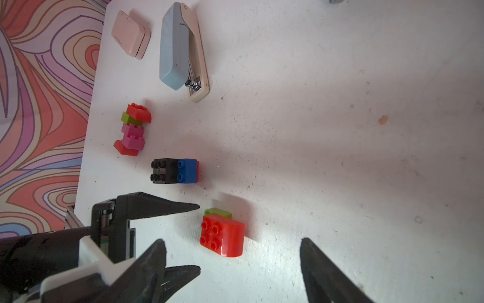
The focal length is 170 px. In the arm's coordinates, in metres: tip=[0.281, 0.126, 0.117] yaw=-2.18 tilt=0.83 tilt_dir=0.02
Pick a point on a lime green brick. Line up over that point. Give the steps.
Lime green brick: at (214, 210)
Going straight down, the gripper lands at: (290, 217)
Gap right in the picture ~ -0.102 m
Gap up in the picture ~ -0.001 m
Picture right, in the arm's axes = (cos(yaw), sin(yaw)) = (cos(-2.18), sin(-2.18)) = (-0.572, -0.820)
Picture up, in the arm's axes = (-sin(yaw), cos(yaw)) = (0.820, -0.572)
Move = gap right * picture right + gap up * picture up = -0.102 * (-0.572, -0.820) + (-0.001) * (0.820, -0.572) = (0.058, 0.084) m
Goal = tip + move = (0.281, 0.126) + (0.058, 0.084) = (0.339, 0.210) m
Length of the move = sqrt(0.058**2 + 0.084**2) = 0.102 m
Already lined up (within 0.02 m)? 0.102 >= 0.02, so no
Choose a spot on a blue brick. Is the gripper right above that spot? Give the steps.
Blue brick: at (187, 164)
Going straight down, the gripper lands at: (290, 217)
Gap right in the picture ~ -0.126 m
Gap up in the picture ~ 0.057 m
Picture right, in the arm's axes = (cos(yaw), sin(yaw)) = (cos(-2.18), sin(-2.18)) = (-0.572, -0.820)
Picture up, in the arm's axes = (-sin(yaw), cos(yaw)) = (0.820, -0.572)
Move = gap right * picture right + gap up * picture up = -0.126 * (-0.572, -0.820) + 0.057 * (0.820, -0.572) = (0.119, 0.071) m
Goal = tip + move = (0.281, 0.126) + (0.119, 0.071) = (0.400, 0.197) m
Length of the move = sqrt(0.119**2 + 0.071**2) = 0.139 m
Lined up (within 0.02 m)? 0.139 >= 0.02, so no
